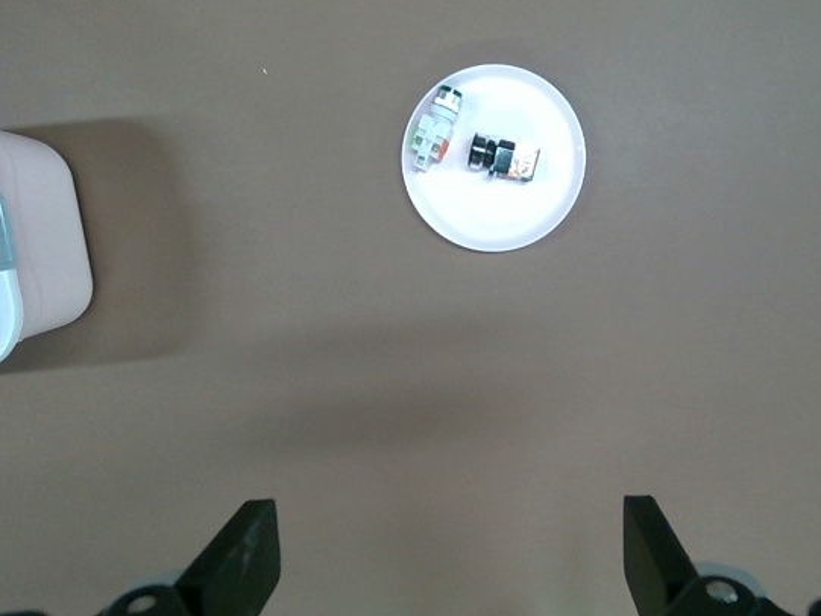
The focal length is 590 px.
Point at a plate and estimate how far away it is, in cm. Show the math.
Location: (489, 222)
Endpoints: (493, 64), (493, 252)
Apparent size = 252 - 64 = 188 px
True size ≈ 18.7 cm
Depth = focal length · true size / apparent size = 590 · 18.7 / 188 = 58.7 cm
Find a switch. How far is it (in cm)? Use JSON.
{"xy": [501, 160], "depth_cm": 57.9}
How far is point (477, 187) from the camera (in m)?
0.607
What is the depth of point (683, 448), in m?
0.638
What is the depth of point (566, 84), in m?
0.592
